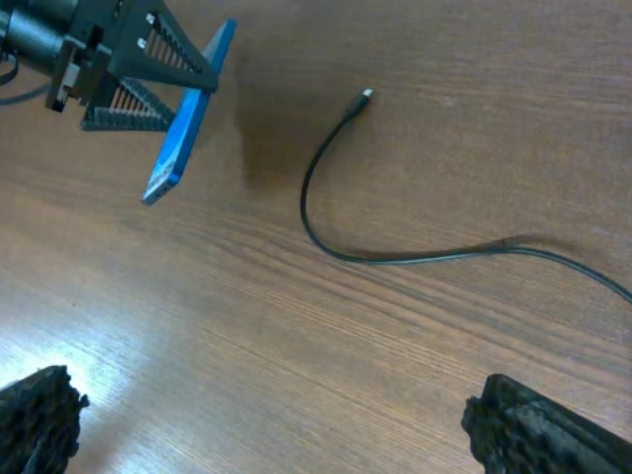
Report the depth value at the spot at (312, 278).

13.7in.

does the spot at (335, 267) sit further than 20in away from the lens

No.

The spot at (162, 271) is how far from the camera?

15.7in.

